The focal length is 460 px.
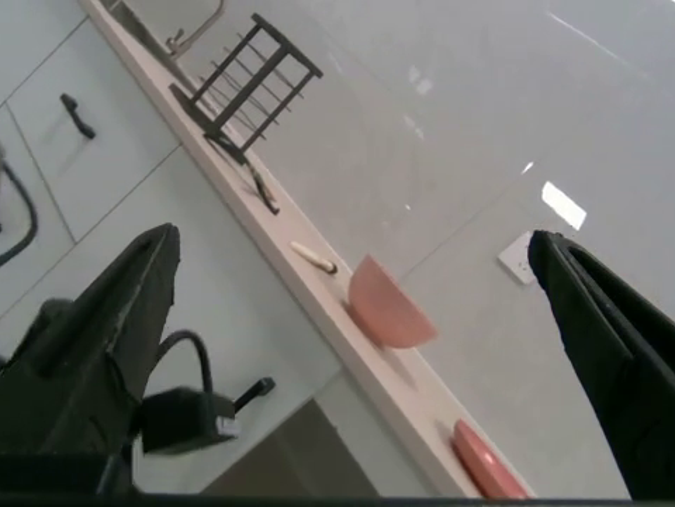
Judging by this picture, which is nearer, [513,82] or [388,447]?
[388,447]

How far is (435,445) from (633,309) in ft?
1.37

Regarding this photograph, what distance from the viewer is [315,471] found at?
46.8 cm

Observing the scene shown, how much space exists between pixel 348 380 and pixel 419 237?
0.70 meters

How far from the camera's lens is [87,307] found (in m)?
0.08

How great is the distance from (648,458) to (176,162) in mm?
646

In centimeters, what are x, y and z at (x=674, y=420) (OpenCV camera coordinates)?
(5.4, 2.7, 7.5)

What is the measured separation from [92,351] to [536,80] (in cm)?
120.5

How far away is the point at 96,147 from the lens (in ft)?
2.35

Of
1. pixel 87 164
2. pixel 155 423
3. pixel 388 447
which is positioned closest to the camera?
pixel 155 423

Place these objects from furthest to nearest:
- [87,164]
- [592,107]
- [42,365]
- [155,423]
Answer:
[592,107], [87,164], [155,423], [42,365]

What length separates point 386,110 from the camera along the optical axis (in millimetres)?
1248

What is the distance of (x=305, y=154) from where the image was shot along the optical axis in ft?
4.27

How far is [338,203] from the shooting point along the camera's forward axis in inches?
48.27

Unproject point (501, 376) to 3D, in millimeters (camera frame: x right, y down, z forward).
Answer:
(348, 262, 987)

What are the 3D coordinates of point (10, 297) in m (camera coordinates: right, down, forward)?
(-0.514, 0.070, 0.699)

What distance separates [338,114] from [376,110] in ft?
0.36

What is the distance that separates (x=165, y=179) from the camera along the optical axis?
2.100ft

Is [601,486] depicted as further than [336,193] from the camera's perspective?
No

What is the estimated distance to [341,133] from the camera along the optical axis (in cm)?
127.9

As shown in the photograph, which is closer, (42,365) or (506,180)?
(42,365)

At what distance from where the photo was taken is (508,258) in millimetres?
1047

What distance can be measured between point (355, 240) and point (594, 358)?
1.09 metres
